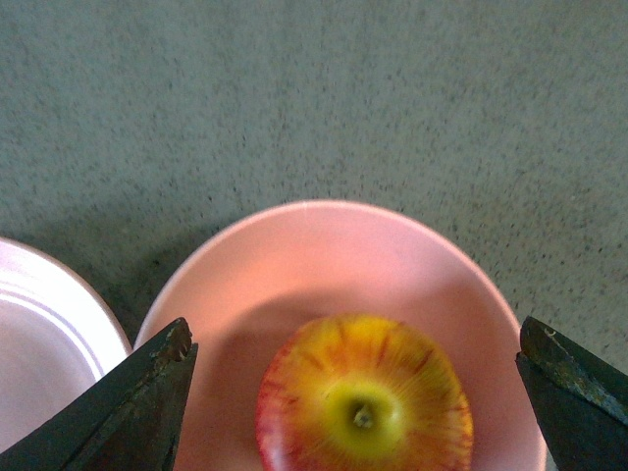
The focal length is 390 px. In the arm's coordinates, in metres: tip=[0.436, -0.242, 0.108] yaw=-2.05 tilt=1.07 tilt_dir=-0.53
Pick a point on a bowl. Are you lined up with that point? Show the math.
Bowl: at (324, 246)
Spot straight below the gripper: (334, 346)
Offset right in the picture ≈ 0.000 m
Offset up in the picture ≈ 0.047 m
Picture right, in the arm's axes = (cos(yaw), sin(yaw)) = (cos(-2.05), sin(-2.05)) = (-0.461, -0.887)
Picture up, in the arm's axes = (-sin(yaw), cos(yaw)) = (0.887, -0.461)
Move = offset right · picture right + offset up · picture up = 0.000 · (-0.461, -0.887) + 0.047 · (0.887, -0.461) = (0.042, -0.022) m
Goal = tip + move = (0.436, -0.242) + (0.042, -0.022) = (0.478, -0.264) m
Distance to move = √(0.042² + (-0.022)²) = 0.047 m
Lined up (within 0.02 m)? 0.047 ≥ 0.02, so no
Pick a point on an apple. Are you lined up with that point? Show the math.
Apple: at (365, 406)
Spot straight below the gripper: (334, 346)
Offset right in the picture ≈ 0.009 m
Offset up in the picture ≈ -0.017 m
Picture right, in the arm's axes = (cos(yaw), sin(yaw)) = (cos(-2.05), sin(-2.05)) = (-0.461, -0.887)
Picture up, in the arm's axes = (-sin(yaw), cos(yaw)) = (0.887, -0.461)
Move = offset right · picture right + offset up · picture up = 0.009 · (-0.461, -0.887) + (-0.017) · (0.887, -0.461) = (-0.019, 0.000) m
Goal = tip + move = (0.436, -0.242) + (-0.019, 0.000) = (0.417, -0.242) m
Distance to move = √((-0.019)² + 0.000²) = 0.019 m
Lined up (within 0.02 m)? 0.019 < 0.02, so yes
